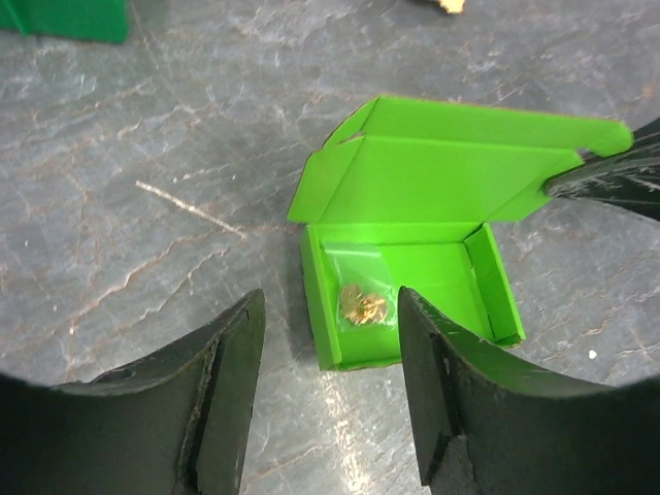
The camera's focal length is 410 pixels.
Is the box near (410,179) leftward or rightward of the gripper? right
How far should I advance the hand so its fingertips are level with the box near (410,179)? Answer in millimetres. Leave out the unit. 70
